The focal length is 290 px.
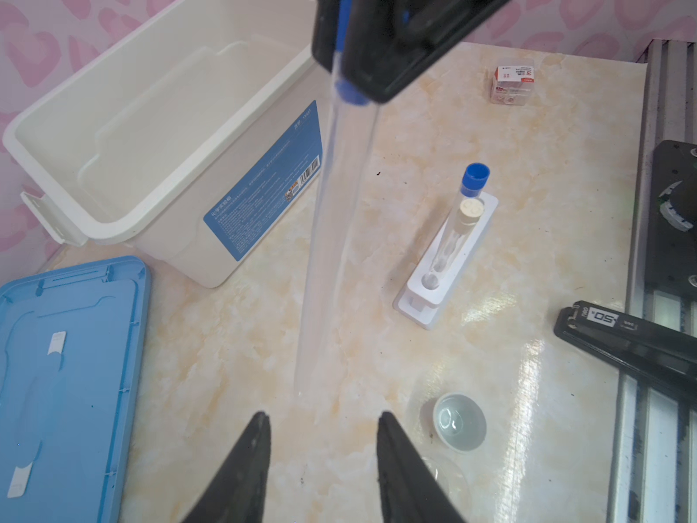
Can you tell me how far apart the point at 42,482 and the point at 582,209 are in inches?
26.57

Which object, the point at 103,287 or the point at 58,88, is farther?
the point at 103,287

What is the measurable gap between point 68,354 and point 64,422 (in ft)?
0.249

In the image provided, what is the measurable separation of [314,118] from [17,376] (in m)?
0.476

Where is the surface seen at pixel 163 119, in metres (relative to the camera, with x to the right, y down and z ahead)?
(-0.260, -0.186, 0.384)

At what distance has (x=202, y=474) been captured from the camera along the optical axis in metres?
0.282

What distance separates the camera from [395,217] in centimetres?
39.7

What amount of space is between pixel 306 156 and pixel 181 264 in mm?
196

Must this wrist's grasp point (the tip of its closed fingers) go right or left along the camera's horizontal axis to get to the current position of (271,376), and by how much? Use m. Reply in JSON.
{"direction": "left", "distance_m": 0.077}

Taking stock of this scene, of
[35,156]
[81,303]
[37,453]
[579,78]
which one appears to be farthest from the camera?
[579,78]

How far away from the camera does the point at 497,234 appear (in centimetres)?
37.7

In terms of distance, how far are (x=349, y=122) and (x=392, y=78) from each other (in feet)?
0.048

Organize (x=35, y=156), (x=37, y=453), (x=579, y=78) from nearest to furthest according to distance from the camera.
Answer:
(x=35, y=156) → (x=37, y=453) → (x=579, y=78)

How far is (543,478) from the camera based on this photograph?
27.4 centimetres

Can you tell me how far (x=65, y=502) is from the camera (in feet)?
0.885

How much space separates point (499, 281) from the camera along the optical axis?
35.2 centimetres

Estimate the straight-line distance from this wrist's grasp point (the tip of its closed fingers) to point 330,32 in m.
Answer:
0.109

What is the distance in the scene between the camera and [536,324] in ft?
1.083

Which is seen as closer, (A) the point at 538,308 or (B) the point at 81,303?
(A) the point at 538,308

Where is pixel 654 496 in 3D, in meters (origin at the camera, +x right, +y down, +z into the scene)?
(0.249, 0.180, 0.267)

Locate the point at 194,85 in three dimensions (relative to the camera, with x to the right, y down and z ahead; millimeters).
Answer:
(-223, -237, 400)

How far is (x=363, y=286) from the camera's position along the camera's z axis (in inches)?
14.11

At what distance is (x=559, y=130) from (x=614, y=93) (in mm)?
108

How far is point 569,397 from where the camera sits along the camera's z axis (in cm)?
30.0

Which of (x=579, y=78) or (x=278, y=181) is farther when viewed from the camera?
(x=579, y=78)

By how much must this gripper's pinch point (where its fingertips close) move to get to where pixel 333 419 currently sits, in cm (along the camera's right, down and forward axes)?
(-0.7, 10.1, 20.5)

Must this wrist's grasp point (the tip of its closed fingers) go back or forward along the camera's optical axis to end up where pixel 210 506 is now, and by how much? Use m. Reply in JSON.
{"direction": "back", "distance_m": 0.036}
